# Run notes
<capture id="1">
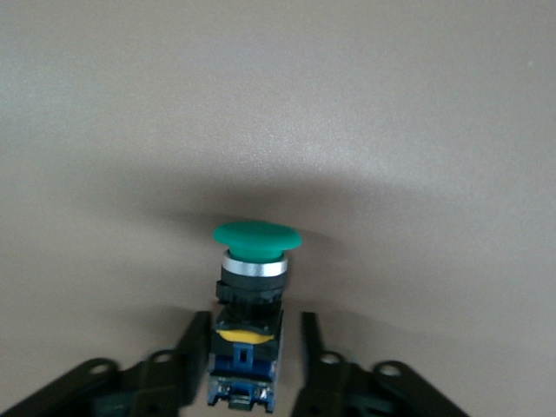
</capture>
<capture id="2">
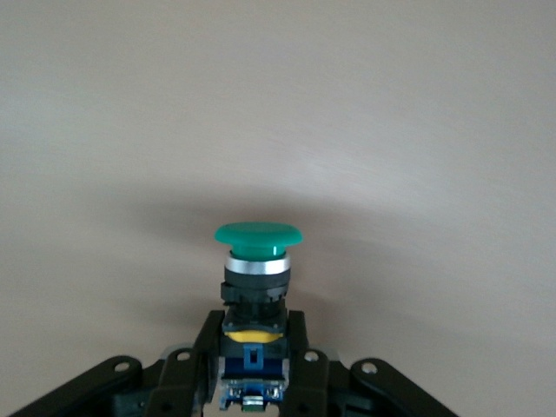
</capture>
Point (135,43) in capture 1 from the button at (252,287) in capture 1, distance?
12.5 centimetres
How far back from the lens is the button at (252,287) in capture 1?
13.8 centimetres
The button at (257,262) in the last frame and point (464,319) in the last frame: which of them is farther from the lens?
point (464,319) in the last frame
